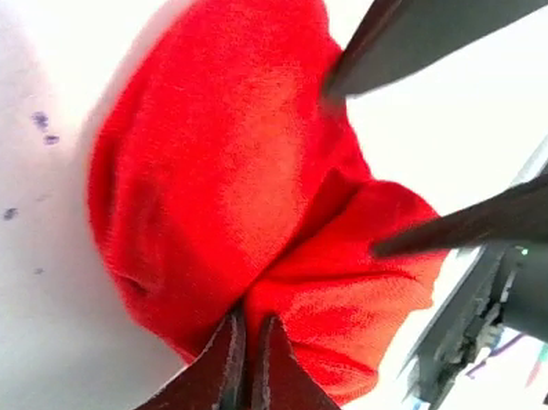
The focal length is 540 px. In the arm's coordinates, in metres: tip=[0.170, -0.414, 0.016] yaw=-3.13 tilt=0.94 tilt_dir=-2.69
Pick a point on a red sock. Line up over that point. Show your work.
Red sock: pixel (235, 193)
Going straight down, the gripper lands at: (231, 313)
Error right in the image ≈ -0.005 m
Error up in the image ≈ 0.040 m
Image right, in the arm's axes = (cos(yaw), sin(yaw)) = (cos(-3.13), sin(-3.13)) = (-1.000, -0.012)
Image up, in the arm's axes = (-sin(yaw), cos(yaw)) = (0.012, -1.000)
Move = error right × image right + error up × image up = -0.005 × (-1.000, -0.012) + 0.040 × (0.012, -1.000) = (0.005, -0.040) m
New position = tip + move = (0.170, -0.414) + (0.005, -0.040) = (0.175, -0.454) m
Length of the move = √(0.005² + (-0.040)²) = 0.040 m
Lined up before the move (within 0.02 m)? 0.040 ≥ 0.02, so no
